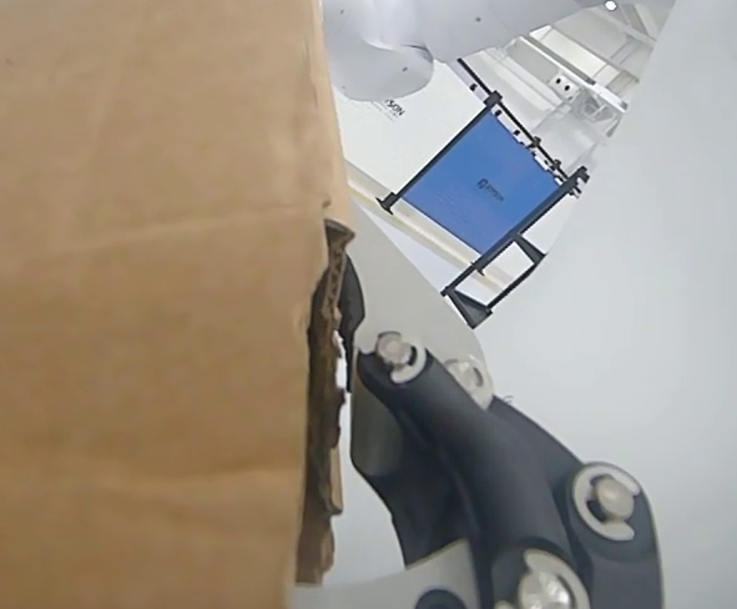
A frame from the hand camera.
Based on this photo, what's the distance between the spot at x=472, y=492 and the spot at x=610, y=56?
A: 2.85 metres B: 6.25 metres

B: 6.25 metres

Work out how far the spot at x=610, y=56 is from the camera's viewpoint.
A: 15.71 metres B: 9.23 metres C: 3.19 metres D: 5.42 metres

D: 5.42 metres

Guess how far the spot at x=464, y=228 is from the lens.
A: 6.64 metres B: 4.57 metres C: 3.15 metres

B: 4.57 metres

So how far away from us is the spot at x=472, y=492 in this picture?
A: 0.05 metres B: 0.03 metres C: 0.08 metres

C: 0.08 metres

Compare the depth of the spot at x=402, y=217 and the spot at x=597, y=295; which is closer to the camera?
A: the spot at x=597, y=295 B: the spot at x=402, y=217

A: the spot at x=597, y=295

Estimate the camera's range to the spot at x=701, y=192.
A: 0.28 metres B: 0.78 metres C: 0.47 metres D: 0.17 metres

A: 0.28 metres

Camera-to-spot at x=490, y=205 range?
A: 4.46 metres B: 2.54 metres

A: 4.46 metres

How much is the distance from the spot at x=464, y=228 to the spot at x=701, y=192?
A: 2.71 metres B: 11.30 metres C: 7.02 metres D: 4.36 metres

D: 4.36 metres

